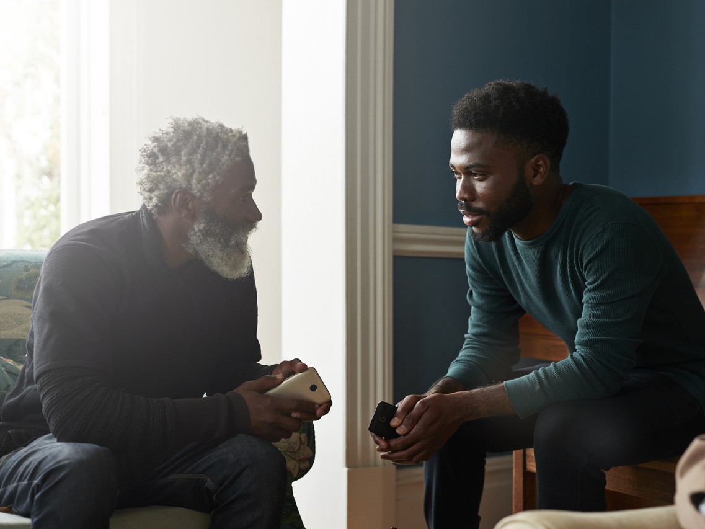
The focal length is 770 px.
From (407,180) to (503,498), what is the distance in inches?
44.3

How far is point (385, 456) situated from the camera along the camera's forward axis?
1.70 m

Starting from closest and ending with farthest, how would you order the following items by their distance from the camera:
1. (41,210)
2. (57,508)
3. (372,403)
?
1. (57,508)
2. (372,403)
3. (41,210)

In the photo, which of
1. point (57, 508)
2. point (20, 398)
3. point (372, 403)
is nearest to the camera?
point (57, 508)

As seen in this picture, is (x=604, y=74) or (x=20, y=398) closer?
(x=20, y=398)

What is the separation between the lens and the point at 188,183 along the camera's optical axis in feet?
5.36

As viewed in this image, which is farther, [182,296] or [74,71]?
[74,71]

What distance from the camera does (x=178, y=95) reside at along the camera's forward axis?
2938 mm

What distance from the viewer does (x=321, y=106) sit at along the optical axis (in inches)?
95.6

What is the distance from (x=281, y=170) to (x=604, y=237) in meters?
1.66

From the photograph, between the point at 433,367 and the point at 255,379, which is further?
the point at 433,367

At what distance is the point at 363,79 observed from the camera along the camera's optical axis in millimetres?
2345

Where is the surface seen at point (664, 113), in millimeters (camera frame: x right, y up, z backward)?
(1124, 545, -2778)

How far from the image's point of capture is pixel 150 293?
1554 mm

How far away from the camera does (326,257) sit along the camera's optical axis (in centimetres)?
241

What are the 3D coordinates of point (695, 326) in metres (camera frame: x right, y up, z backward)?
(0.76, -0.14, -1.72)

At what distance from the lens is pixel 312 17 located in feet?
8.12

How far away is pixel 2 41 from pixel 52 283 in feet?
5.61

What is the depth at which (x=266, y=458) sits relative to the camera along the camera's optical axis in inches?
57.0

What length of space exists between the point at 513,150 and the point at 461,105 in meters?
0.17

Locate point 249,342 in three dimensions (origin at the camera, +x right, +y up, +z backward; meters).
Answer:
(-0.23, -0.18, -1.77)

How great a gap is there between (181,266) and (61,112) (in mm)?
1473

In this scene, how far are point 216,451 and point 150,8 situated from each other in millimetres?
1951
